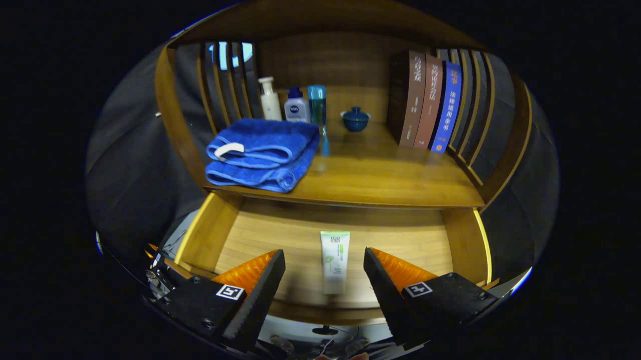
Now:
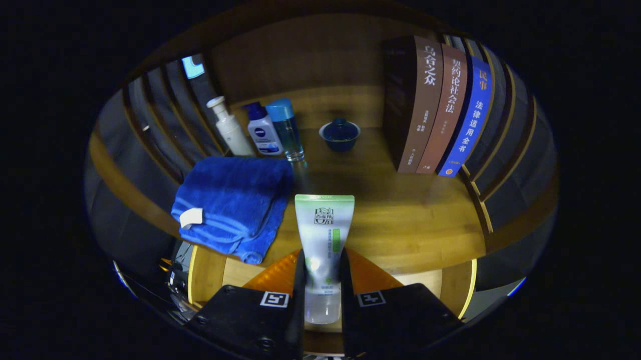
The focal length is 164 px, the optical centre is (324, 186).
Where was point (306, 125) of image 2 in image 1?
[326, 115]
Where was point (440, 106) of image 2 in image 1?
[425, 95]
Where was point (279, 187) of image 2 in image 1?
[313, 138]
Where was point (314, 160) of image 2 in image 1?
[333, 136]
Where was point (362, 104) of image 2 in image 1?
[373, 102]
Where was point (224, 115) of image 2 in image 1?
[269, 91]
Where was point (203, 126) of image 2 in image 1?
[245, 100]
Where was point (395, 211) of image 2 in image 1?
[400, 165]
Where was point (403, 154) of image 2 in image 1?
[403, 131]
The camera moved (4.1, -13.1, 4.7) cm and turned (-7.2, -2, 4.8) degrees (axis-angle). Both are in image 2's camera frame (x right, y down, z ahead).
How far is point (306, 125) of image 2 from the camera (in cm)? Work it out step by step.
Same point in image 1: (326, 115)
Lens distortion: too large to triangulate
Estimated depth ≈ 37.1 cm
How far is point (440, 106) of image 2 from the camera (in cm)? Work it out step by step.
Same point in image 1: (425, 95)
Lens distortion: too large to triangulate
Estimated depth ≈ 13.8 cm
